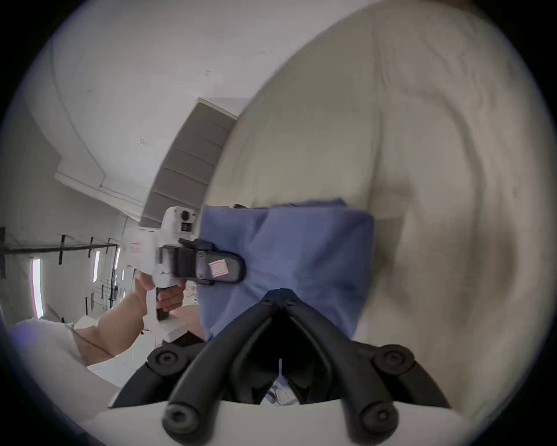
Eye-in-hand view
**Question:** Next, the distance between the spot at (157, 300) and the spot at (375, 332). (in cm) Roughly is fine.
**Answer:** approx. 30 centimeters

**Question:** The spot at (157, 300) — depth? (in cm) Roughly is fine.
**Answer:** approx. 21 centimeters

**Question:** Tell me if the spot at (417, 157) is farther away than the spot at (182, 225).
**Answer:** no

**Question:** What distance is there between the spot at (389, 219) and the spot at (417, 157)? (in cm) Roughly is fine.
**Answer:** approx. 6 centimeters

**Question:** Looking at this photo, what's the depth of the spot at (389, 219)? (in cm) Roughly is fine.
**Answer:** approx. 11 centimeters

